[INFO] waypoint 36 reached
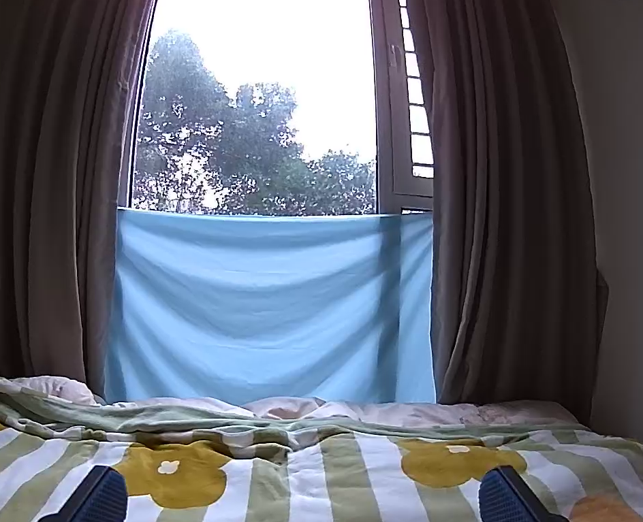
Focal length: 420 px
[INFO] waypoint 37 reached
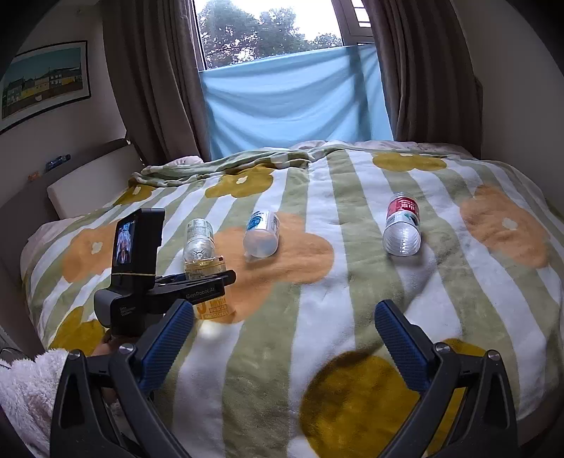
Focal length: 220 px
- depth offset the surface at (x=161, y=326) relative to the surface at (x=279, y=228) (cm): -31
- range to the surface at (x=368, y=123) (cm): 106
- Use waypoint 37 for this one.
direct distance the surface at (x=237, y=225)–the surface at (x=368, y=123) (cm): 106
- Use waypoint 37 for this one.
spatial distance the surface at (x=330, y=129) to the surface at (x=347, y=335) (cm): 117
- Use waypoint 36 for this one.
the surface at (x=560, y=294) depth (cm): 116
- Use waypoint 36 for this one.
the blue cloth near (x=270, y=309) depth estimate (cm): 129
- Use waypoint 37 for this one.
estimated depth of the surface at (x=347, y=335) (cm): 21
